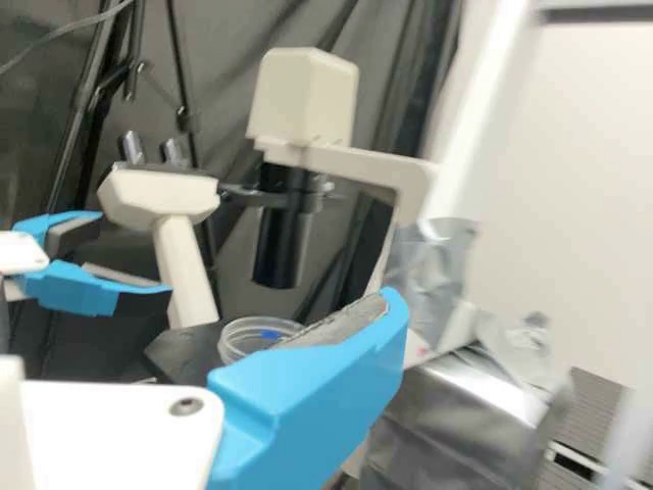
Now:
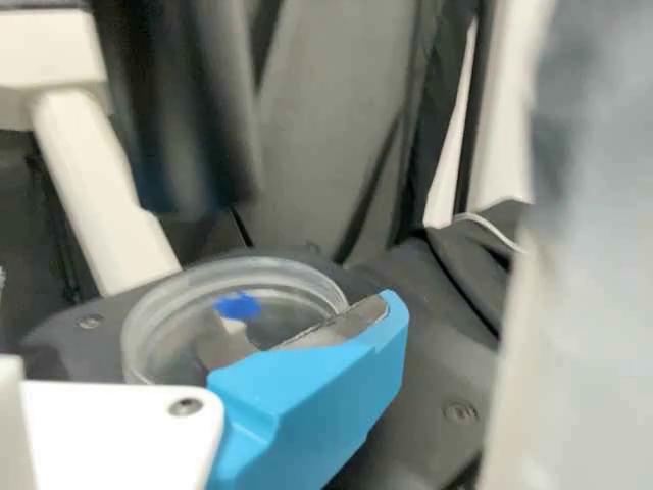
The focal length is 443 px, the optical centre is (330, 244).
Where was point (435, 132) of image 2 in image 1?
[365, 267]
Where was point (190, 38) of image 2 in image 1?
[295, 236]
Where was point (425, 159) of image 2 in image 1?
[355, 286]
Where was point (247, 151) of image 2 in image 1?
[300, 272]
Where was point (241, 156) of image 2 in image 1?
[298, 274]
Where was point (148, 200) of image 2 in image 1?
[262, 283]
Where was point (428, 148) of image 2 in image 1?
[358, 278]
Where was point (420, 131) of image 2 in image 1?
[355, 265]
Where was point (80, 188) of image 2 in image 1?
[179, 269]
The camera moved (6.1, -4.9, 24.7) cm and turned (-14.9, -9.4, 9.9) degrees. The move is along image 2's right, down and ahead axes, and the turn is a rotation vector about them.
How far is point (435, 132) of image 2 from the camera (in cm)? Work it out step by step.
Match in image 1: (365, 267)
Lens distortion: small
Corrected for the turn = (365, 267) rotated by (14.9, 9.4, -9.9) degrees = (435, 136)
Disparity in y = 136 - 132 = 4 px, too small to triangulate
Estimated depth ≈ 95.7 cm
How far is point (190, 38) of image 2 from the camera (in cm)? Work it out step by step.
Match in image 1: (295, 236)
Lens distortion: small
Corrected for the turn = (295, 236) rotated by (14.9, 9.4, -9.9) degrees = (357, 118)
Disparity in x = 357 - 190 = 167 px
Pixels from centre = 357 - 330 = 27 px
Depth = (focal length * move right - pixels from centre * move ahead) / disparity = (443 * 6.1 - 27 * 24.7) / 167 = (2702.3 - 666.9) / 167 = 2035.4 / 167 = 12.2 cm
